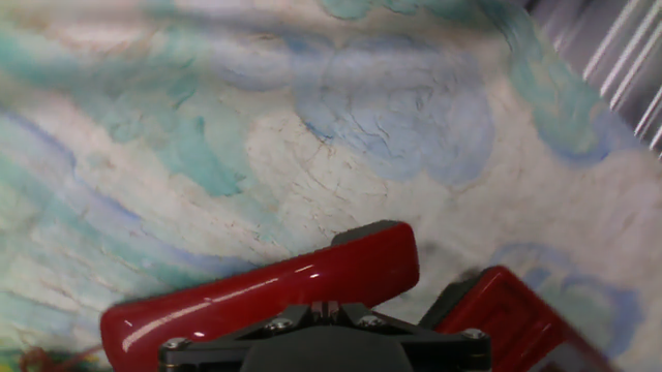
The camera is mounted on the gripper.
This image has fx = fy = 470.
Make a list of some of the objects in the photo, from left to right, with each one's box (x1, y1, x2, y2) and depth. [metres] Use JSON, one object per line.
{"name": "red plastic object", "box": [100, 223, 419, 372], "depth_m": 0.290}
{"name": "red plastic object", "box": [434, 267, 612, 372], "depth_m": 0.314}

